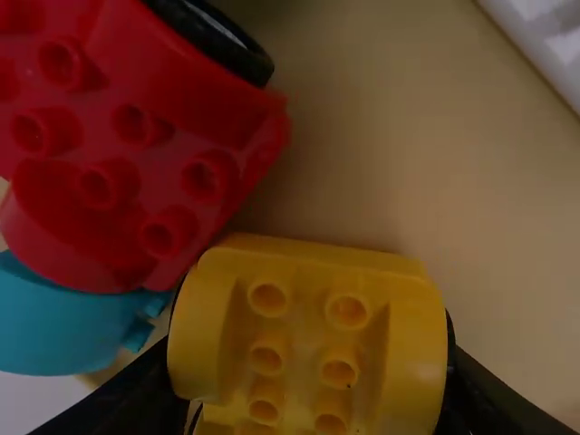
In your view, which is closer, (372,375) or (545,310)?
(372,375)

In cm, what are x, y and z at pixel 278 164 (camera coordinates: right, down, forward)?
(-0.5, -1.5, 9.1)

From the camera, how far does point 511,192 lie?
0.272ft

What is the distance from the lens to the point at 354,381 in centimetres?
7.2

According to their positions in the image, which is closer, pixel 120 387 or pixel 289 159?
pixel 120 387

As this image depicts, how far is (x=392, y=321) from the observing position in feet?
0.222

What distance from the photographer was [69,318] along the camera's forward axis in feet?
0.276

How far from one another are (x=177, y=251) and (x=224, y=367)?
0.026 meters

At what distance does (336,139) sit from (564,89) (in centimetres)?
4.8

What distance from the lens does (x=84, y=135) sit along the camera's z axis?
70 millimetres

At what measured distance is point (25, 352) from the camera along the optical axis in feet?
0.277

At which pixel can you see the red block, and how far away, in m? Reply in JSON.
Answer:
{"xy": [118, 172], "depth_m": 0.071}

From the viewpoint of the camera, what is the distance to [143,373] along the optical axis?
6.8 cm

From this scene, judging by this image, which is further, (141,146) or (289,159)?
(289,159)

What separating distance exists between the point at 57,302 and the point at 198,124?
0.182 ft

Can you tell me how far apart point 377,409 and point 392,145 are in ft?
0.187

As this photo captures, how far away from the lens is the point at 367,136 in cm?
8.4

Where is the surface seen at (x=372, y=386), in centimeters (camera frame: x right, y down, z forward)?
(1.5, 3.3, 7.1)
